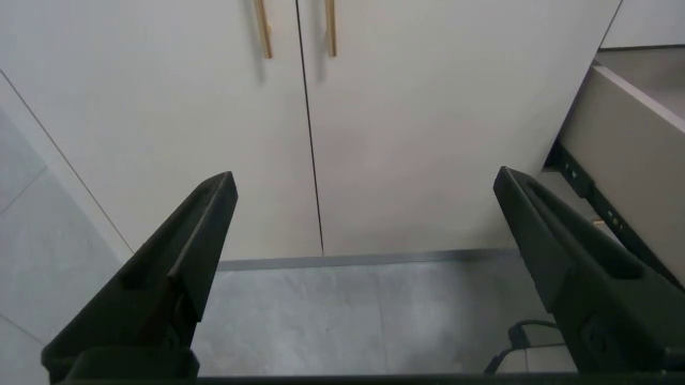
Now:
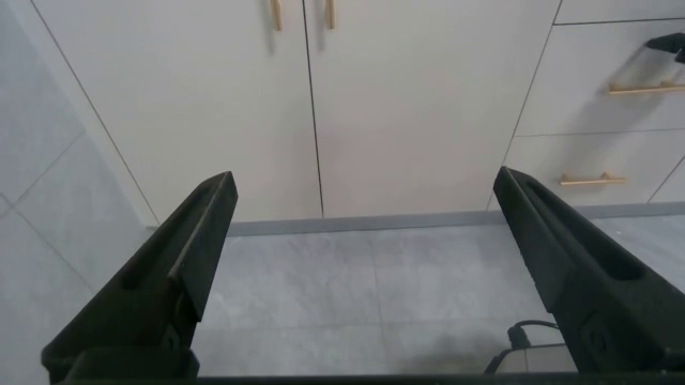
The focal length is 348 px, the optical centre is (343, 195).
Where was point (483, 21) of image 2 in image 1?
[515, 46]
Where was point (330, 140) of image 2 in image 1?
[331, 177]
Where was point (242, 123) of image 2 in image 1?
[229, 160]
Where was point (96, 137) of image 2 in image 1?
[59, 176]
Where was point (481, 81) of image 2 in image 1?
[508, 113]
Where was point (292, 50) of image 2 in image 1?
[286, 80]
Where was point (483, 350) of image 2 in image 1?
out of view
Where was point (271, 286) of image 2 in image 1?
[265, 330]
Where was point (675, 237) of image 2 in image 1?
out of view
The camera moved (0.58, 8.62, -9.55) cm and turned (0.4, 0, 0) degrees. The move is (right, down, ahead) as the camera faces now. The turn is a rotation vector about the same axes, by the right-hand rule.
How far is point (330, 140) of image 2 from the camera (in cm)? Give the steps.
In image 1: (331, 177)
Lens distortion: small
Without the rotation = (331, 177) rotated by (-0.4, 0, 0) degrees = (331, 179)
Disparity in y = 179 - 140 = 39 px
Pixels from centre = 179 - 195 = -16 px
Depth = (focal length · move down - pixels from centre · move ahead) / disparity = (348 · 8.62 - (-16) · (-9.55)) / 39 = (2999.76 - 152.8) / 39 = 2846.96 / 39 = 73.0 cm
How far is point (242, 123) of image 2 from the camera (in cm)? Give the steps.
In image 1: (229, 160)
Lens distortion: small
Without the rotation = (229, 160) rotated by (-0.4, 0, 0) degrees = (229, 162)
Disparity in y = 162 - 123 = 39 px
Pixels from centre = 162 - 195 = -33 px
Depth = (focal length · move down - pixels from centre · move ahead) / disparity = (348 · 8.62 - (-33) · (-9.55)) / 39 = (2999.76 - 315.15) / 39 = 2684.61 / 39 = 68.8 cm
